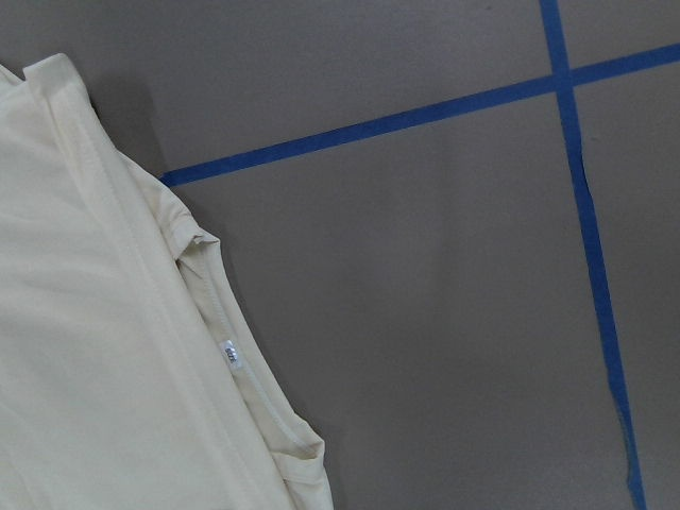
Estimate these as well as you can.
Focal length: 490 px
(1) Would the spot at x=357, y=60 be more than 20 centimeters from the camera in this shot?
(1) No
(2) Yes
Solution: 2
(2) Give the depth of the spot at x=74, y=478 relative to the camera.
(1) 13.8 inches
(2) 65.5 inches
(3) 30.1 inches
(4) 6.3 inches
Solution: 1
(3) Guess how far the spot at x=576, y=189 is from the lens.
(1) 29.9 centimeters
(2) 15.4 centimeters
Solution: 1
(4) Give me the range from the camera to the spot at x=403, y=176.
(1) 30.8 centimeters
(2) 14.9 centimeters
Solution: 1
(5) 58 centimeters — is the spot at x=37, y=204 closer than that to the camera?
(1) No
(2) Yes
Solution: 2
